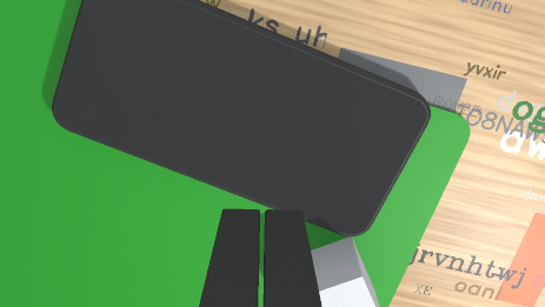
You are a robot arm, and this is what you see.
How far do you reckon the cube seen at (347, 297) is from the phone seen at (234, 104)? Best guess: 90 mm.
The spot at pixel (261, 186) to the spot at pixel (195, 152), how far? Best guess: 31 mm.
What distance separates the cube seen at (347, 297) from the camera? The depth is 222 mm.
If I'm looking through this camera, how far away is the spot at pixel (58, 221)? Looks like 246 mm.
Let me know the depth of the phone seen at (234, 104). Its depth is about 217 mm.
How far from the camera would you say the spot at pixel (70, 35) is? It's about 215 mm away.
